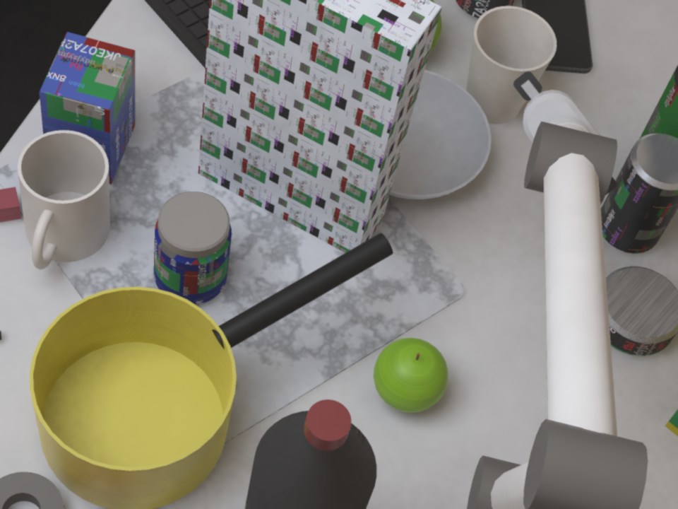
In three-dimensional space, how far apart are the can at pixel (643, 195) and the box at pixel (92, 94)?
Approx. 1.7ft

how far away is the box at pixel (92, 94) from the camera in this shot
Approx. 4.1ft

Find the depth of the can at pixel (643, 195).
Approx. 4.3ft

